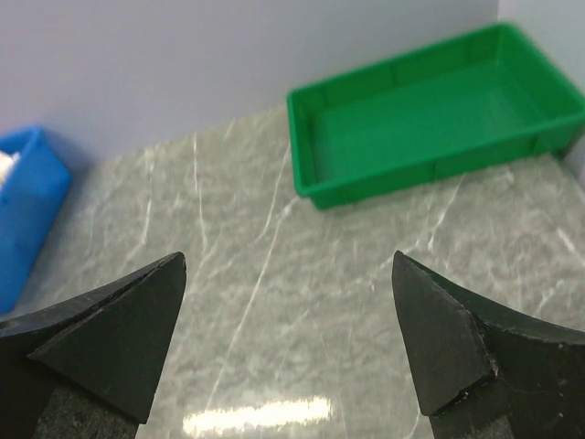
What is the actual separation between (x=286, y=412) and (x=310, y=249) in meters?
0.204

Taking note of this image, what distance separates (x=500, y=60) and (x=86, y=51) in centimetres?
70.3

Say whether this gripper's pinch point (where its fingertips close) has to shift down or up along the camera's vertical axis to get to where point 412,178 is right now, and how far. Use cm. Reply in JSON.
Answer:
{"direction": "up", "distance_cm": 7.2}

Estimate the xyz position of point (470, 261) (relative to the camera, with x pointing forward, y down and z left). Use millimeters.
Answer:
(420, 51, -200)

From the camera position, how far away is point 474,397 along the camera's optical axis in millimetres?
79

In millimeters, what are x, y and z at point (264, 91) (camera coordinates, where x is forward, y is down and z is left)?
(695, -246, 68)

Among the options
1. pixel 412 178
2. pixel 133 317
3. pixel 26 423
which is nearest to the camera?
pixel 26 423

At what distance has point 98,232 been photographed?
66.9cm

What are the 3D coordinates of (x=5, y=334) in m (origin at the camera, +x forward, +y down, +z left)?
(0.067, 0.022, 0.056)

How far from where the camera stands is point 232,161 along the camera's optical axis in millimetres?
664

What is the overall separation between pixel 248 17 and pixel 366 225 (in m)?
0.394

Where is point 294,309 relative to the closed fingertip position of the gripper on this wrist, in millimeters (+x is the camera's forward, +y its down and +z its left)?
(305, 97, 1)

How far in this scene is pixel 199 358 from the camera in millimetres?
457

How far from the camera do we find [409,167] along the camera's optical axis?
0.457m

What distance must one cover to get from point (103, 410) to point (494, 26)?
68.2 cm

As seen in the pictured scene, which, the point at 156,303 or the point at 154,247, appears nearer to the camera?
the point at 156,303

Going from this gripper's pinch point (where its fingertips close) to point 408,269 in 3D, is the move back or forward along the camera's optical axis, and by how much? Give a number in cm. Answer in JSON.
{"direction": "back", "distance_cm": 2.1}

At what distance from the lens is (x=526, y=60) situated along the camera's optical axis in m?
0.513

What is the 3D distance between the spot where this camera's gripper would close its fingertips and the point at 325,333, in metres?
0.301

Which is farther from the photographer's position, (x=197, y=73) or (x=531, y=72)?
(x=197, y=73)

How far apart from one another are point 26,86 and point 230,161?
0.411m

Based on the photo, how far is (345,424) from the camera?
0.363 meters

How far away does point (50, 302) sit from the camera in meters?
0.603

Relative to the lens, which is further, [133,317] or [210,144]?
[210,144]

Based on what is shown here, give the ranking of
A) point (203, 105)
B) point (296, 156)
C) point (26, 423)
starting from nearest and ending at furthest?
point (26, 423), point (296, 156), point (203, 105)

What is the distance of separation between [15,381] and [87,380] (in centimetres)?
2.2

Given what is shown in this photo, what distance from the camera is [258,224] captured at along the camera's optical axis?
55.6cm
